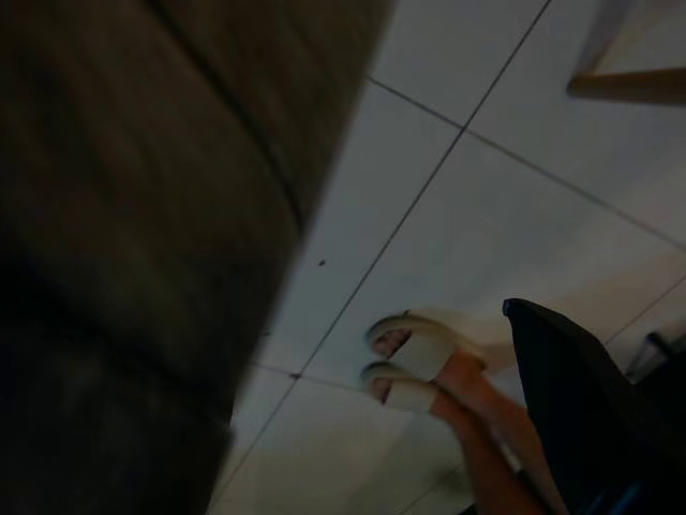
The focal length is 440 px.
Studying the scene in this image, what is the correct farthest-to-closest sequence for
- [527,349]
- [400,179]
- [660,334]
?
[660,334] > [400,179] > [527,349]

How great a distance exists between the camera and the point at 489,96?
1.792ft

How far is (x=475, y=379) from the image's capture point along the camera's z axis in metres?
0.79

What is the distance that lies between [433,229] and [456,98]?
189 mm

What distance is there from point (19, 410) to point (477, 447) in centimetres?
82.1

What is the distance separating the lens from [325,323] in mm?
742

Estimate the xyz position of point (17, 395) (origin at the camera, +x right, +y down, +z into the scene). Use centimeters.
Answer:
(-6.8, 3.0, 9.1)

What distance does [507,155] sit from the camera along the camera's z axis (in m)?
0.59

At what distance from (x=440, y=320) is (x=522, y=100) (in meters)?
0.37

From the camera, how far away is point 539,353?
95mm

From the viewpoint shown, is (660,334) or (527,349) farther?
(660,334)

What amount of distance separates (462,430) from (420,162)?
0.52m

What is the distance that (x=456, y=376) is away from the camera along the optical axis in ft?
2.58

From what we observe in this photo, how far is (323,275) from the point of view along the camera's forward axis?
68.7 cm

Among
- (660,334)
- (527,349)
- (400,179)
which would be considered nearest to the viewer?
(527,349)

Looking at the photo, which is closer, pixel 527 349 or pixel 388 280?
pixel 527 349

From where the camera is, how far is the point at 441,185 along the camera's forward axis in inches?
24.16

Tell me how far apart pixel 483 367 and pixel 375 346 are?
211 millimetres

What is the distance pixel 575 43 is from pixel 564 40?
15 mm

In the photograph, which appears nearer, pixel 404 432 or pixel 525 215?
pixel 525 215

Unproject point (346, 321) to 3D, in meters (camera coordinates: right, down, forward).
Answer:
(0.007, 0.118, 0.737)

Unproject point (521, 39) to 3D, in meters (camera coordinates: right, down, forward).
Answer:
(0.213, -0.253, 0.516)

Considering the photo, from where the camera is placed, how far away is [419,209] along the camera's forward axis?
0.63 metres
